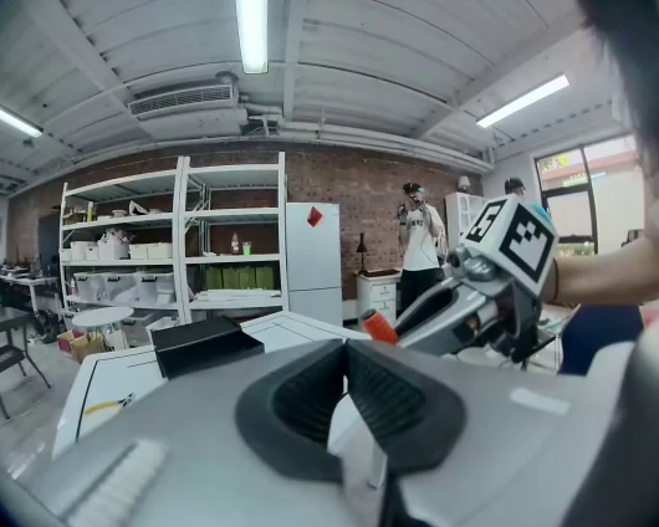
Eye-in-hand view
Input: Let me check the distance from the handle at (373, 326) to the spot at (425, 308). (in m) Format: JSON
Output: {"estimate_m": 0.077}
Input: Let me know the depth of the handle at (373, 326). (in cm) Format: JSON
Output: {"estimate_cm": 17.2}
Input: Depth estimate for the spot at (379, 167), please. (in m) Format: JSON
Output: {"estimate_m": 2.577}
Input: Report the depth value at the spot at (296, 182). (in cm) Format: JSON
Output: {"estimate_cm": 234.7}
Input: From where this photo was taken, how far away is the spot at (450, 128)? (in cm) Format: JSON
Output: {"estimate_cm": 225.4}
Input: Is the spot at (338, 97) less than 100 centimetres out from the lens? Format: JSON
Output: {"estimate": false}
